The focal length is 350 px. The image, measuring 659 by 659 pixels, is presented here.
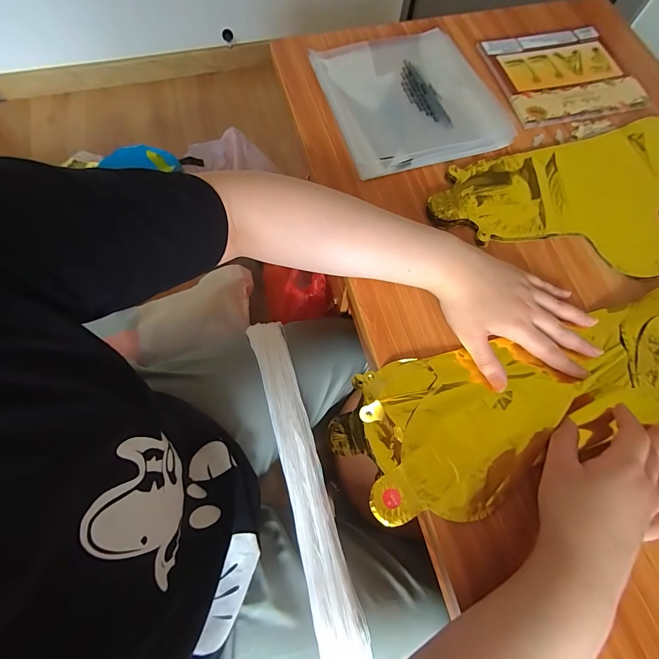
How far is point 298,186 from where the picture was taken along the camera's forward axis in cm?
33.1

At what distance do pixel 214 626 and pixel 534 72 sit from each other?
2.592 feet

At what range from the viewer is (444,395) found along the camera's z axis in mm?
326

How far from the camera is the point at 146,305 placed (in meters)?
0.635

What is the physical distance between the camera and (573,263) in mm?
384

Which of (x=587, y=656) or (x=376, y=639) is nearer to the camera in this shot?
(x=587, y=656)

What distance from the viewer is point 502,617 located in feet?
0.793

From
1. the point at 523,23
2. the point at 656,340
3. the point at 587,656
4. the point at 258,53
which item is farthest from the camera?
the point at 258,53

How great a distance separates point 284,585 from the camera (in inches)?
17.31

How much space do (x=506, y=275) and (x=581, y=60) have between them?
1.345ft

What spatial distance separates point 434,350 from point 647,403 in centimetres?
20.6

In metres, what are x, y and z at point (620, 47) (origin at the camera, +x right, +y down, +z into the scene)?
(0.421, -0.409, 0.490)

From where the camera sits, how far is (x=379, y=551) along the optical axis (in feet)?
1.679

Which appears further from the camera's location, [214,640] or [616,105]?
[616,105]

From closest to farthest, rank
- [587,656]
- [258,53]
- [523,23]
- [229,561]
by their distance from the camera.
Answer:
[587,656] → [229,561] → [523,23] → [258,53]

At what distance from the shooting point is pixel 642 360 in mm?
345

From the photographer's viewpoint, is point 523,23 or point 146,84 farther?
point 146,84

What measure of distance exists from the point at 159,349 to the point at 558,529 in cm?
58.6

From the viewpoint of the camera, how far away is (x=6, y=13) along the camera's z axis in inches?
46.01

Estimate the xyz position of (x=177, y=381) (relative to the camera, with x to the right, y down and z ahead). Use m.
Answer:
(-0.223, 0.076, 0.512)

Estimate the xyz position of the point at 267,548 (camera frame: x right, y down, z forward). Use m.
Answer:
(-0.081, 0.289, 0.462)

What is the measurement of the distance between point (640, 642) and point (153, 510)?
40.2 centimetres

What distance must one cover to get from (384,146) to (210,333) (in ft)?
1.377
